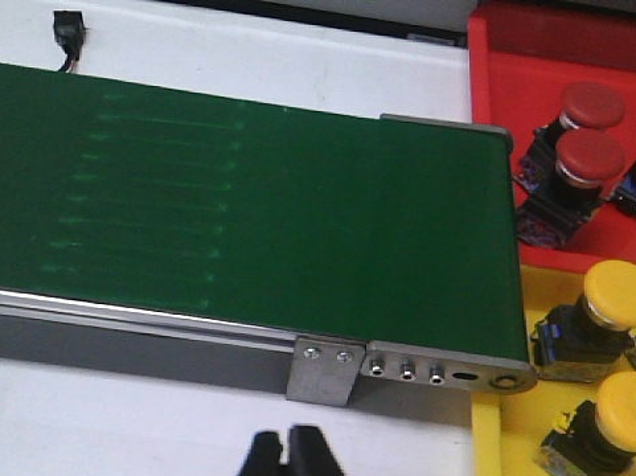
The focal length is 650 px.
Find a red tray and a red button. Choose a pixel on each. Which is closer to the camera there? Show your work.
Red tray: pixel (530, 52), depth ≈ 52.8 cm
Red button: pixel (591, 105), depth ≈ 38.6 cm
Comparison: 38.6 < 52.8
Closer: red button
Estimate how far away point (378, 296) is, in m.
0.31
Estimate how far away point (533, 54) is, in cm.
52.8
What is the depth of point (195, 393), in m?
0.35
